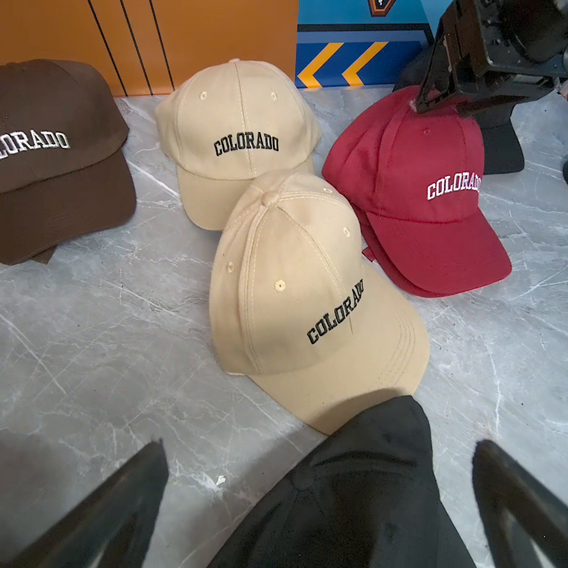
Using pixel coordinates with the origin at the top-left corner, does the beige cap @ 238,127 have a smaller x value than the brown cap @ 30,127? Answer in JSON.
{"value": "no"}

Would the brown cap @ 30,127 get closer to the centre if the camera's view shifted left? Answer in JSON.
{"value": "yes"}

